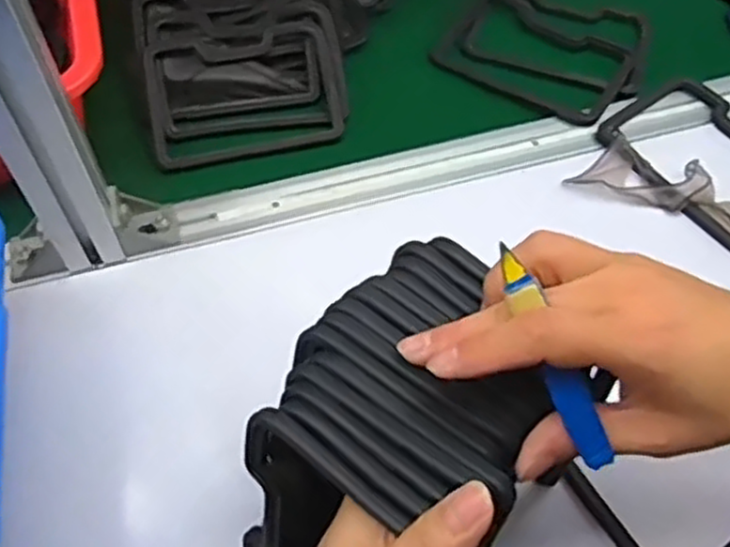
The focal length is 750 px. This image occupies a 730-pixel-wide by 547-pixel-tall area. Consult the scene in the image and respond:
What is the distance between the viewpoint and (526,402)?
32.9 centimetres

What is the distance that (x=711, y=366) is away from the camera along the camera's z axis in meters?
0.303

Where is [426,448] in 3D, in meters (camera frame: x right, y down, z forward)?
(0.024, 0.071, 0.316)

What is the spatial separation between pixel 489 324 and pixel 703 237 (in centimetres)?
30.5

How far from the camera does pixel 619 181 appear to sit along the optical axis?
55.8 cm

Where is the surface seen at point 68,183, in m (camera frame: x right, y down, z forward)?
(-0.179, -0.054, 0.441)

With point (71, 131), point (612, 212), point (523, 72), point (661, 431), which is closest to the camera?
point (661, 431)

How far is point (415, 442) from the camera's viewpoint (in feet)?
1.041

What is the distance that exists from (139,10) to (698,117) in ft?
1.469

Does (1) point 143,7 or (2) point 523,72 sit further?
(2) point 523,72

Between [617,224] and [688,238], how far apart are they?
4.8 cm

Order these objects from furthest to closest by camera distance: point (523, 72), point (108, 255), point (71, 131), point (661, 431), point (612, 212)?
point (523, 72) → point (612, 212) → point (108, 255) → point (71, 131) → point (661, 431)

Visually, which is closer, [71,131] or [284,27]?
[71,131]

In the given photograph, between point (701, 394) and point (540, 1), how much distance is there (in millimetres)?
470

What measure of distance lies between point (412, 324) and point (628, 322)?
0.303 ft

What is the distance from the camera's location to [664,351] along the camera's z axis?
29.9 centimetres

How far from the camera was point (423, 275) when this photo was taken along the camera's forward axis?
0.359 meters

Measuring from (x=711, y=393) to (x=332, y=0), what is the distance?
0.427m

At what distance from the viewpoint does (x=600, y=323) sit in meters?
0.295

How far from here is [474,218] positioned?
0.570m

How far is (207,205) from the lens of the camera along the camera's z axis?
546 mm

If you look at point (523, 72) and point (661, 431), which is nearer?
point (661, 431)

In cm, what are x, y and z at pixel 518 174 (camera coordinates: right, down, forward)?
(11.4, -7.5, 56.5)
